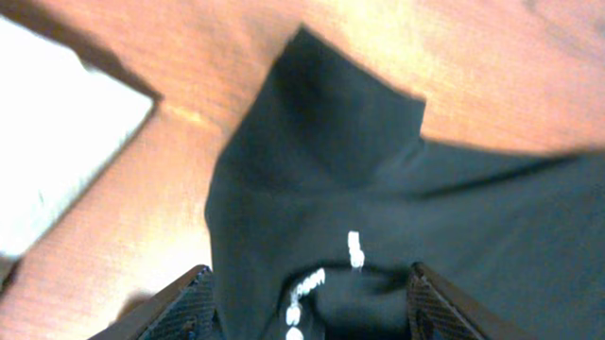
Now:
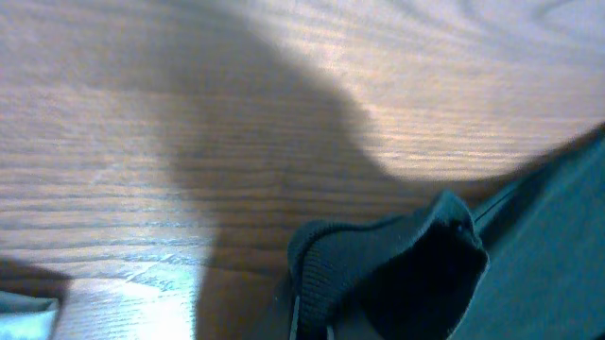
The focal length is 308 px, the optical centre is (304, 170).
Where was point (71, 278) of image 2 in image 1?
[163, 97]
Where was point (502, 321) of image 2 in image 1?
[531, 293]
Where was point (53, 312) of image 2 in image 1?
[149, 105]
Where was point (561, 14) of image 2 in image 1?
out of view
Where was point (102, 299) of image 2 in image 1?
[179, 122]
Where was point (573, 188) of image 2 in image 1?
out of view
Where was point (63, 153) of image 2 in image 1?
[189, 15]
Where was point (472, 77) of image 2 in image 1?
[528, 60]
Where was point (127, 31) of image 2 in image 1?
out of view
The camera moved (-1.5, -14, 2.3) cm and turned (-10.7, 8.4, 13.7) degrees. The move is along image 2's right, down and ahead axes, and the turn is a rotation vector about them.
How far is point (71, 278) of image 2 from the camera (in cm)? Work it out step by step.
Same point in image 1: (163, 97)
Lens distortion: small
Without the rotation = (163, 97) rotated by (10.7, -8.4, -13.7) degrees = (71, 71)
Disparity in y = 71 - 278 = -207 px
Pixels from centre = 71 - 170 = -99 px
Depth = (focal length * move down - pixels from centre * move ahead) / disparity = (308 * (-14) - (-99) * 2.3) / (-207) = (-4312 - (-227.7)) / (-207) = -4084.3 / (-207) = 19.7 cm
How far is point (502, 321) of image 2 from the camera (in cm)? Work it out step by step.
Same point in image 1: (531, 293)
Lens distortion: small
Without the rotation = (531, 293) rotated by (10.7, -8.4, -13.7) degrees = (474, 179)
Disparity in y = 179 - 321 = -142 px
Pixels from centre = 179 - 170 = 9 px
Depth = (focal length * move down - pixels from centre * move ahead) / disparity = (308 * (-14) - 9 * 2.3) / (-142) = (-4312 - 20.7) / (-142) = -4332.7 / (-142) = 30.5 cm
